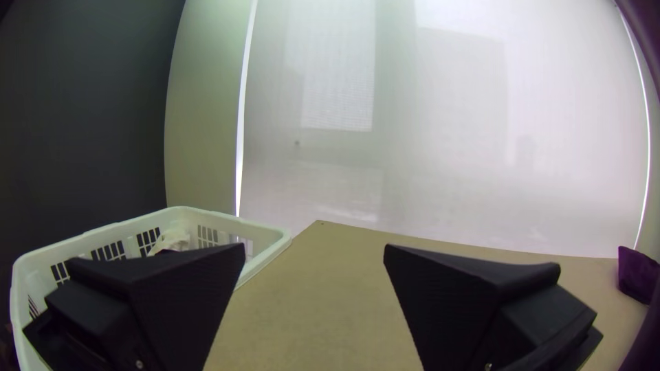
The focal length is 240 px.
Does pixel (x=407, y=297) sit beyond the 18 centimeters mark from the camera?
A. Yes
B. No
B.

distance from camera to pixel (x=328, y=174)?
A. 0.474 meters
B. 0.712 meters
B.

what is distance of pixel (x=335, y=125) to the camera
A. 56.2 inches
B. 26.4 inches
B.

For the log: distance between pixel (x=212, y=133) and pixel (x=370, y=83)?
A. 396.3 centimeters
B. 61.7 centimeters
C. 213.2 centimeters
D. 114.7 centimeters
B.

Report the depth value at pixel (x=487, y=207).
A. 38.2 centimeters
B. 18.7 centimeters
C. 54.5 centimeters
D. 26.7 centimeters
C.

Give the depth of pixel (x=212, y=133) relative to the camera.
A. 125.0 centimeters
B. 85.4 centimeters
B.

